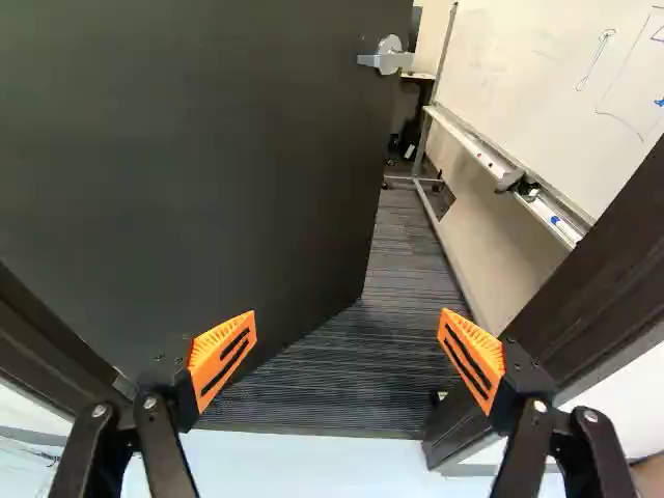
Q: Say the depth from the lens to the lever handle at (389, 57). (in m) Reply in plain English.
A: From where the picture was taken, the lever handle at (389, 57) is about 0.589 metres away.
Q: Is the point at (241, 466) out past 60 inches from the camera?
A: no
